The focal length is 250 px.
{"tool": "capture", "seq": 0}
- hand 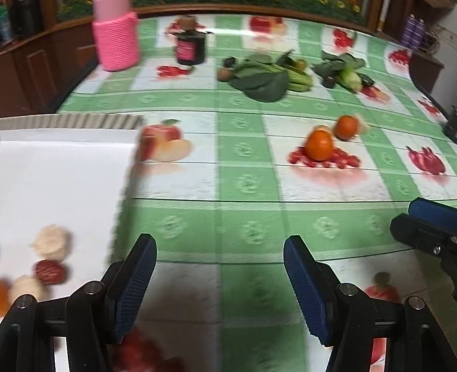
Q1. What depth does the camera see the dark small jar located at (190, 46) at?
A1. around 385 millimetres

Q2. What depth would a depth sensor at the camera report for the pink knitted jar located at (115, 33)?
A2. around 335 millimetres

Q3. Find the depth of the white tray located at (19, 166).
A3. around 209 millimetres

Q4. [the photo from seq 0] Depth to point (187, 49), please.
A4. around 388 millimetres

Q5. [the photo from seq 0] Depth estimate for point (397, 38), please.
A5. around 1104 millimetres

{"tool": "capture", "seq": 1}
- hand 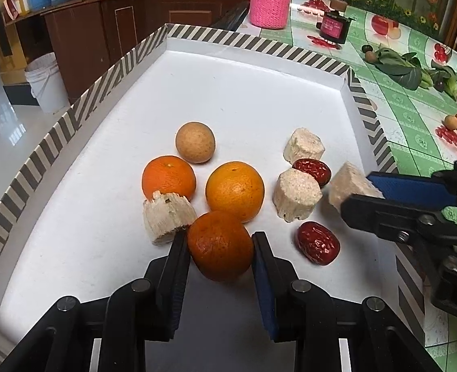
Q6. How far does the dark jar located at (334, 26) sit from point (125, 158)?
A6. around 456 millimetres

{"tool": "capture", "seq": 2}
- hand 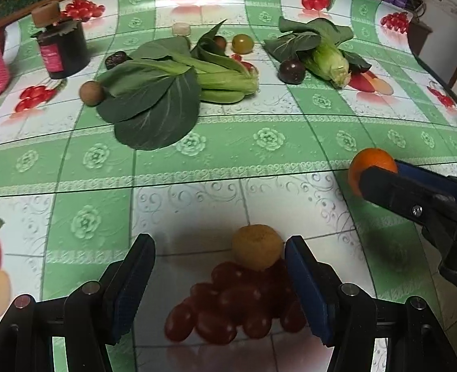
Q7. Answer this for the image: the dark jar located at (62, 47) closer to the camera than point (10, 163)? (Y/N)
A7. N

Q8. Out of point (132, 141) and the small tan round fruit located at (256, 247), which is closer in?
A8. the small tan round fruit located at (256, 247)

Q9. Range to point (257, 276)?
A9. around 124 millimetres

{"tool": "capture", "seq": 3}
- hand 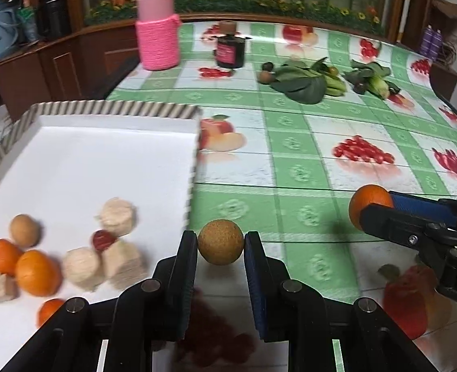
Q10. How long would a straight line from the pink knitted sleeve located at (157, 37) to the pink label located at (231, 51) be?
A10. around 136 millimetres

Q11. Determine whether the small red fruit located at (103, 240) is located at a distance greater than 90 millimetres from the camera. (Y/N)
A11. Y

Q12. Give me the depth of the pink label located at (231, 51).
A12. around 412 millimetres

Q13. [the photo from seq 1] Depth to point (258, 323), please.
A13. around 112 millimetres

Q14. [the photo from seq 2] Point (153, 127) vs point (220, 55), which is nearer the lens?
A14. point (153, 127)

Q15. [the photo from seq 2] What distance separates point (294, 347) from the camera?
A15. around 105 millimetres

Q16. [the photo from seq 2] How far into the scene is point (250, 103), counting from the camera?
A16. around 204 millimetres

